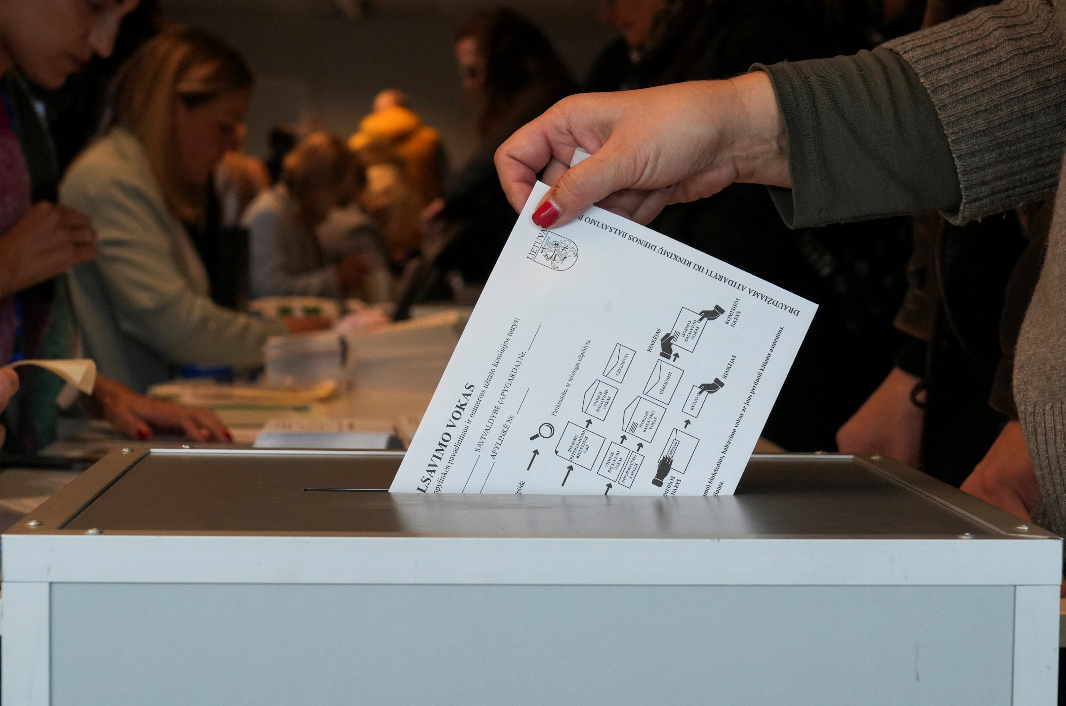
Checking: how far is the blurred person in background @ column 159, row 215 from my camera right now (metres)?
That's 2.71 m.
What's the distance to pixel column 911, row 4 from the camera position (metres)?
Estimated at 2.03 m.
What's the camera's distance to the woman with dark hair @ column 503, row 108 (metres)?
The depth is 3.10 m.
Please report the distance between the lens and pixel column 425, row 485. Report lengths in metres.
It's 1.13 m away.
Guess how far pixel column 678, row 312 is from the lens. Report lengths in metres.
It's about 1.12 m away.
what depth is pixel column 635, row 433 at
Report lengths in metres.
It's about 1.12 m away.
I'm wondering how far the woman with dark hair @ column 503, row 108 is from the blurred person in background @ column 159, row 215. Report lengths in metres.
0.76 m
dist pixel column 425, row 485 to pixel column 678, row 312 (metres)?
The distance is about 0.22 m.
